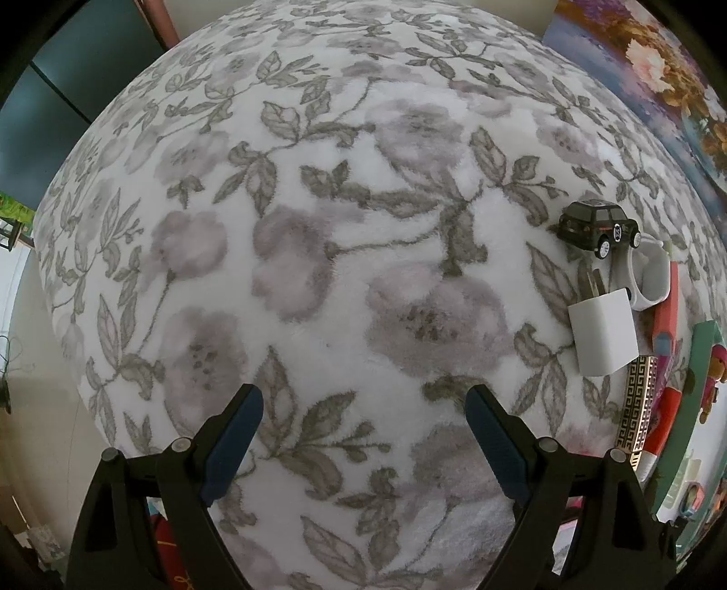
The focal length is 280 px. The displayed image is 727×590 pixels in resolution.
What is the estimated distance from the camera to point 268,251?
0.458ft

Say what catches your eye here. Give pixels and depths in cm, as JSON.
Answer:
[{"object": "floral blanket", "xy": [318, 227], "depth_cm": 14.1}]

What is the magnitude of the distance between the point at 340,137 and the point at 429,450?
7.30 inches

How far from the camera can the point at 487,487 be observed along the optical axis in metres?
0.116

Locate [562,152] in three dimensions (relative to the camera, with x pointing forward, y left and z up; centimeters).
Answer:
(14.7, -15.4, 12.3)

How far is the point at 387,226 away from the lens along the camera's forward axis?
0.458 feet

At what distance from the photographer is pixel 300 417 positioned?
0.415ft

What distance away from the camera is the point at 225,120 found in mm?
160

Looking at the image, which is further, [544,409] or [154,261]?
[154,261]

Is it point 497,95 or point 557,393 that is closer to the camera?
point 557,393

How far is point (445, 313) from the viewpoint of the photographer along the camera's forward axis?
0.132 meters

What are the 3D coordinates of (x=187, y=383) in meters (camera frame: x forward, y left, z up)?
(0.130, 0.097, -0.040)

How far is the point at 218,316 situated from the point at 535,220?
19.0 centimetres

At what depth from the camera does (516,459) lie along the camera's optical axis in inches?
2.57

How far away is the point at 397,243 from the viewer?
0.138 meters

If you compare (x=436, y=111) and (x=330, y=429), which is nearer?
(x=330, y=429)

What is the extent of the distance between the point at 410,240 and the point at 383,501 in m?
0.135

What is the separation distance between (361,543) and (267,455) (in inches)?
2.82
